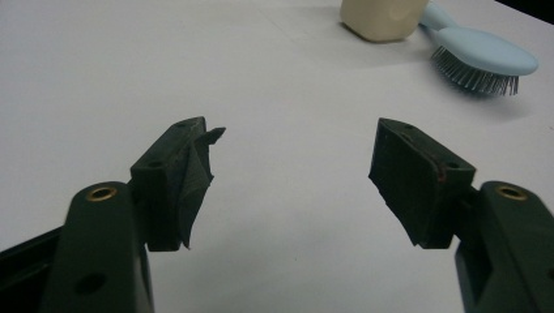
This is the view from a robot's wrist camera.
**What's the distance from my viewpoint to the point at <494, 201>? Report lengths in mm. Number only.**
67

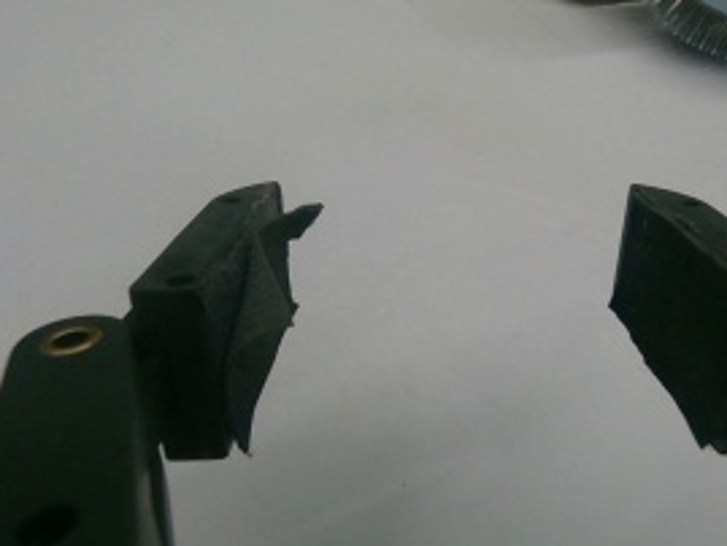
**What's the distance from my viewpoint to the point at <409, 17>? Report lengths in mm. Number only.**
292

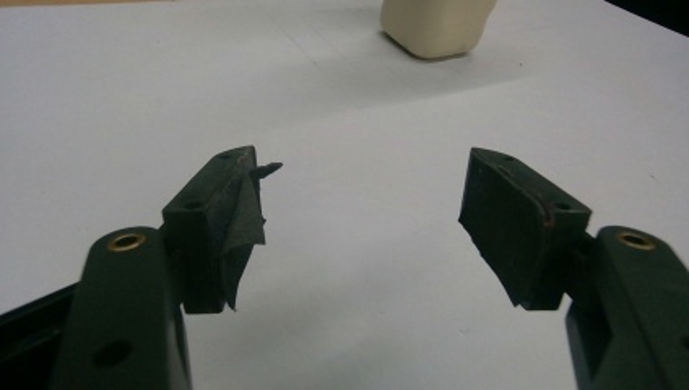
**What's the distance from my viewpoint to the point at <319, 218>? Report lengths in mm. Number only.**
184

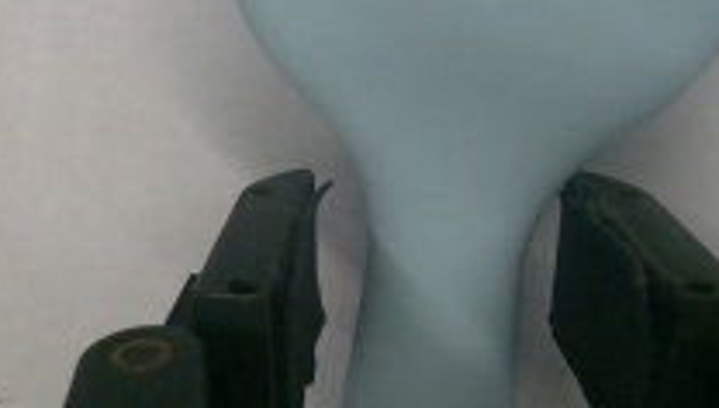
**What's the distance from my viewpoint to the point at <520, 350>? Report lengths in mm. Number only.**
117

